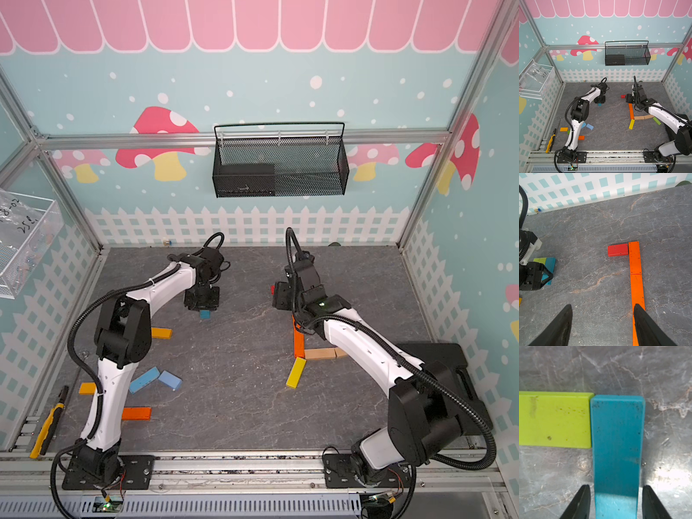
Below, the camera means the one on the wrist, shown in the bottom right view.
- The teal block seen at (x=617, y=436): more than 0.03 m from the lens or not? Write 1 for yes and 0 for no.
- 1
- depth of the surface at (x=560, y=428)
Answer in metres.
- Estimated at 0.079 m.
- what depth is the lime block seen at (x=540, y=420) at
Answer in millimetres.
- Depth: 79 mm.
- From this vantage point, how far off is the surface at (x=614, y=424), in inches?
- Looks like 2.8 in.
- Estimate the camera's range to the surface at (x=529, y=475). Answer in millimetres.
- Close to 115 mm.
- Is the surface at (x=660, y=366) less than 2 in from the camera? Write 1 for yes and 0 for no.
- 0
